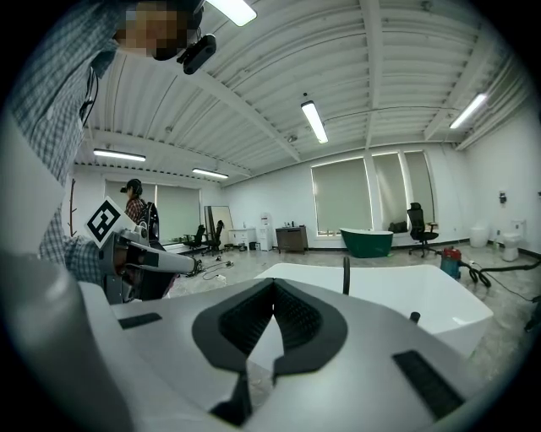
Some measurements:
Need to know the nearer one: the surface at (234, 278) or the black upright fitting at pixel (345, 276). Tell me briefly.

The closer one is the black upright fitting at pixel (345, 276).

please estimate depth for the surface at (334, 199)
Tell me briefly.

The camera is 11.5 feet from the surface at (334, 199).

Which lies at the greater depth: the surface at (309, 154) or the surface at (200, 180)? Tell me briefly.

The surface at (200, 180) is more distant.

